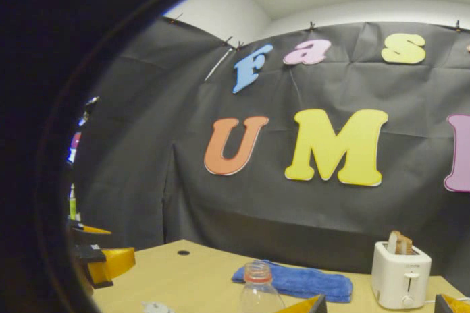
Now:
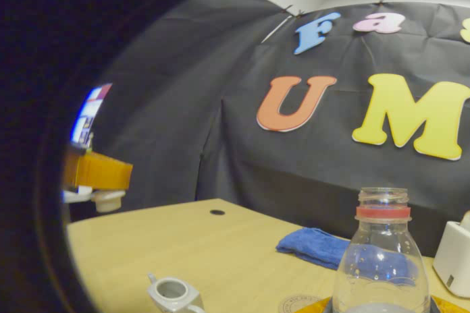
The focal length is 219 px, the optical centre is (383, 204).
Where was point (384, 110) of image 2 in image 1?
[309, 147]
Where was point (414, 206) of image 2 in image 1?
[344, 232]
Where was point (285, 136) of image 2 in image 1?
[229, 179]
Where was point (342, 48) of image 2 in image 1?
[273, 85]
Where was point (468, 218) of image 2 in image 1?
[391, 238]
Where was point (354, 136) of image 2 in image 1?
[287, 174]
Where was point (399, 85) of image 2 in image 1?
[321, 119]
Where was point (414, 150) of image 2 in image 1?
[338, 181]
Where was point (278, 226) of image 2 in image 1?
[234, 261]
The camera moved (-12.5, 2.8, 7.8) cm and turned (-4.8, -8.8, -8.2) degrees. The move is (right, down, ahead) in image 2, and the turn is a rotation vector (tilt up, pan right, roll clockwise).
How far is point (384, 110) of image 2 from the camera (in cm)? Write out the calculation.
Same point in image 1: (309, 147)
Lens distortion: too large to triangulate
Estimated depth ~ 71.5 cm
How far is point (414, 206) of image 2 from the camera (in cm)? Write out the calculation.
Same point in image 1: (344, 232)
Lens distortion: small
With the camera's turn undone = (344, 232) rotated by (4.8, 8.8, 8.2) degrees = (376, 210)
Parallax in x = 376 - 414 = -38 px
Pixels from centre = 376 - 383 = -7 px
Depth = (focal length * move right - pixels from centre * move ahead) / parallax = (219 * (-12.5) - (-7) * 7.8) / (-38) = (-2737.5 - (-54.6)) / (-38) = -2682.9 / (-38) = 70.6 cm
